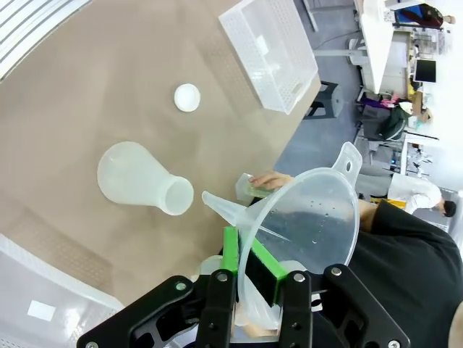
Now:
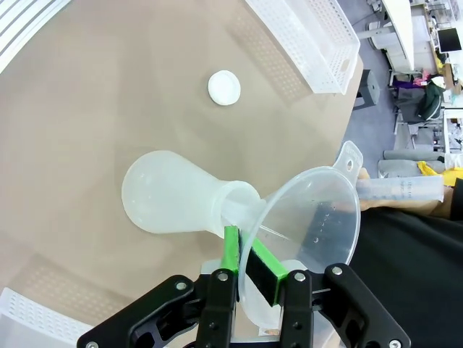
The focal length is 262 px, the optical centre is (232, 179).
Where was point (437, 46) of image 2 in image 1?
[412, 74]
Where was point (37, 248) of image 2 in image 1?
[29, 204]
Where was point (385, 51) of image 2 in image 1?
[360, 67]
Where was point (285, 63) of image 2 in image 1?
[244, 80]
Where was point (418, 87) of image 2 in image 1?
[384, 108]
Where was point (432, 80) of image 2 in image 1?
[400, 104]
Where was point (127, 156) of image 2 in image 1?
[105, 143]
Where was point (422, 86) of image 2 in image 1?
[389, 108]
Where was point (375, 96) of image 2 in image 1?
[336, 109]
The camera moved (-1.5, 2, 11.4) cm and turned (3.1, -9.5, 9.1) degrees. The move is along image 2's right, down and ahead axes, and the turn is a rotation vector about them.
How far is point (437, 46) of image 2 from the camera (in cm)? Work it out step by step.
Same point in image 1: (412, 74)
Lens distortion: too large to triangulate
Estimated depth: about 224.4 cm
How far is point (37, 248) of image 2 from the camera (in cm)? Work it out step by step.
Same point in image 1: (29, 204)
Lens distortion: too large to triangulate
Estimated depth: about 23.5 cm
